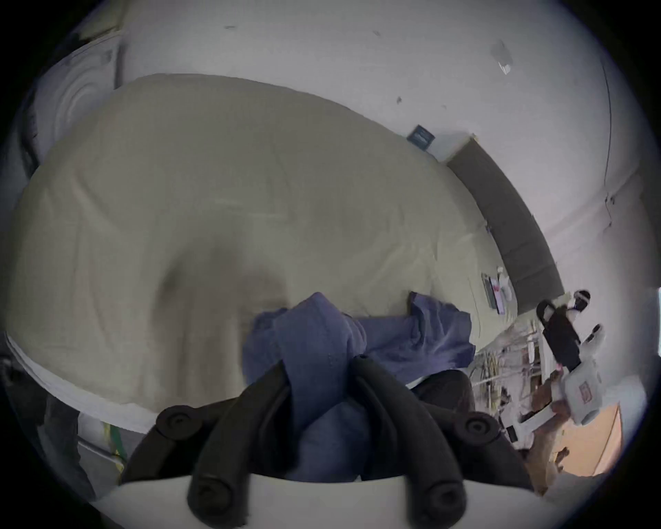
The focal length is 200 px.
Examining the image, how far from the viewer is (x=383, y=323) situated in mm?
297

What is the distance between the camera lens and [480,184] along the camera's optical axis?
0.905 m

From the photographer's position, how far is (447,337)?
1.099ft

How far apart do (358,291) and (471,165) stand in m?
1.292

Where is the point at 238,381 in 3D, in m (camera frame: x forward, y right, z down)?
(0.186, -0.107, 0.136)

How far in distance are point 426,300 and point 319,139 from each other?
1.648 ft

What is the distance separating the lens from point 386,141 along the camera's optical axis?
755 mm

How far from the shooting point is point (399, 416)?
5.1 cm

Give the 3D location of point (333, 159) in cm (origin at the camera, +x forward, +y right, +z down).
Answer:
(46.1, 0.7, -27.6)

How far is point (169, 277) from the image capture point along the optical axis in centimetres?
19.4

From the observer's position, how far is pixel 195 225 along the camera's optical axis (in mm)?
236

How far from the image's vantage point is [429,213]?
575mm

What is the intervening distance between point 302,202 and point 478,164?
4.165 ft

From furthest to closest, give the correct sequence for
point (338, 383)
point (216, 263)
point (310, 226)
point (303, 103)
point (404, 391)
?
point (303, 103)
point (310, 226)
point (216, 263)
point (338, 383)
point (404, 391)

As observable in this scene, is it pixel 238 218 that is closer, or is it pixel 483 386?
pixel 238 218

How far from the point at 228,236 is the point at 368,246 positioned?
251mm

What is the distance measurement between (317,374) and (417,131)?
1.429 metres

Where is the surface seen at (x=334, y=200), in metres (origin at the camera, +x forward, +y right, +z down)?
(0.385, 0.007, -0.132)

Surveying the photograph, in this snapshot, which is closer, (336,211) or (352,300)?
(352,300)

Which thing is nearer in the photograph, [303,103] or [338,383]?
[338,383]

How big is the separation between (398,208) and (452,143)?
1176 millimetres

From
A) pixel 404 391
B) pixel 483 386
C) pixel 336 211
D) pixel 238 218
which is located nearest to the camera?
pixel 404 391

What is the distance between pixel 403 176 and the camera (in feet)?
2.022
